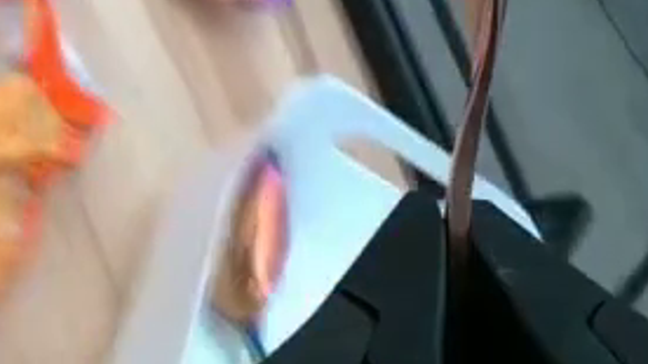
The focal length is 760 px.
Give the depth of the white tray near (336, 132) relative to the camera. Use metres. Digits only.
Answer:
0.275
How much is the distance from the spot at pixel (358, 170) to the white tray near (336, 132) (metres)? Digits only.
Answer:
0.027
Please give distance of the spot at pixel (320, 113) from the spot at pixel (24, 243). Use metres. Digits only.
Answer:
0.100
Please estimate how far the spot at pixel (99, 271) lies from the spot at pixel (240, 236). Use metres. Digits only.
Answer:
0.050
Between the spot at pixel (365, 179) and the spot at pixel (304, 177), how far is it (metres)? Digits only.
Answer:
0.024
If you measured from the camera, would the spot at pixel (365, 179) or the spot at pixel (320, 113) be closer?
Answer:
spot at pixel (320, 113)
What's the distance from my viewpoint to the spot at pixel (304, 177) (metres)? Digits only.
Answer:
0.299
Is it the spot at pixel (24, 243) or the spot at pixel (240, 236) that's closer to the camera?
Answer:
spot at pixel (24, 243)
